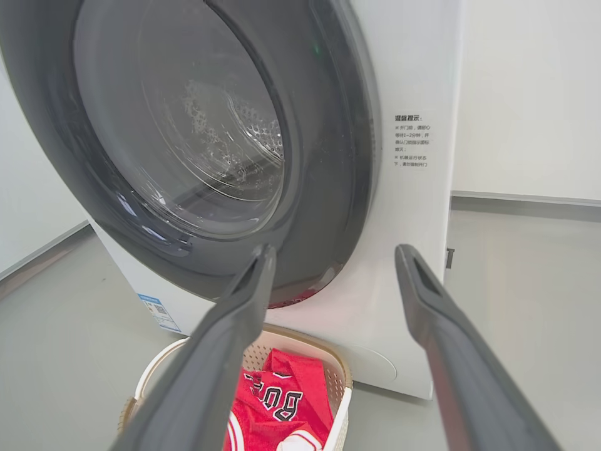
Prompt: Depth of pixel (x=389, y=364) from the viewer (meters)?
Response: 0.436 meters

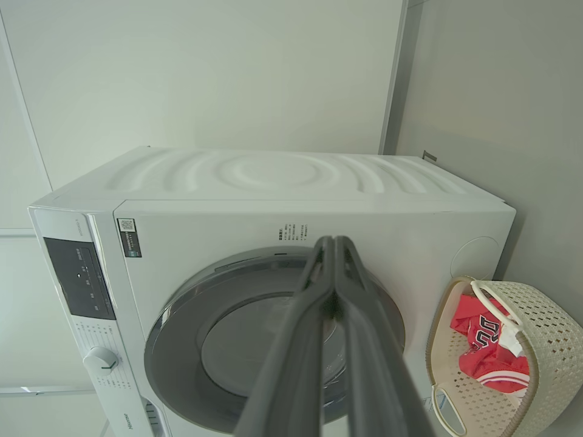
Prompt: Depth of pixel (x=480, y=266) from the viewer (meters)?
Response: 0.537 meters

